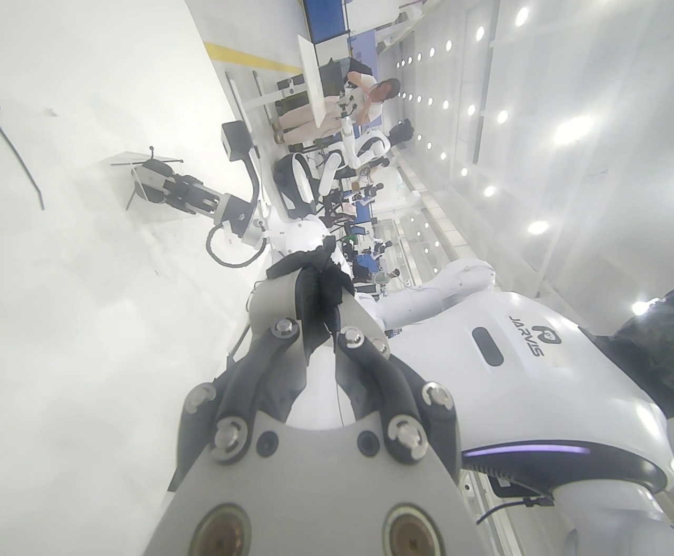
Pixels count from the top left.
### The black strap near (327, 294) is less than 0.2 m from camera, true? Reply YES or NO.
YES

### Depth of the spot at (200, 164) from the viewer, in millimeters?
500

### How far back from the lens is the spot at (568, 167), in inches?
126.4

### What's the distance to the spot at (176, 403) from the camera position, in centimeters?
35.7

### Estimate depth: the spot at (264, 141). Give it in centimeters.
249.1

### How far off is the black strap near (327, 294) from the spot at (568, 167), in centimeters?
479.3

